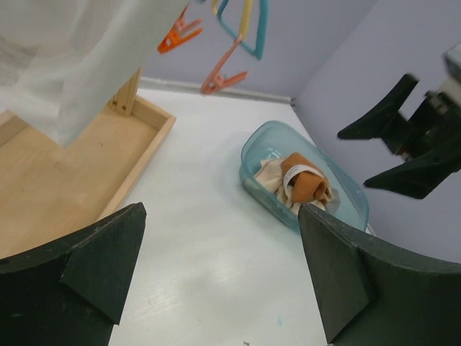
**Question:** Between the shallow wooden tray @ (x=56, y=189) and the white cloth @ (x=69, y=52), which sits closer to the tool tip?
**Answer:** white cloth

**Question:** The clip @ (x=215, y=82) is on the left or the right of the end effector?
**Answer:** left

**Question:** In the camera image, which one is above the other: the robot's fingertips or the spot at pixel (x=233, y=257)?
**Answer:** the robot's fingertips

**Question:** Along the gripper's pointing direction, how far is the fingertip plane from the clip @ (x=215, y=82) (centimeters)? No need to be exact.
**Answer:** 22

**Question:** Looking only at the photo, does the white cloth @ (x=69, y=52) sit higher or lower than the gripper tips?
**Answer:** higher

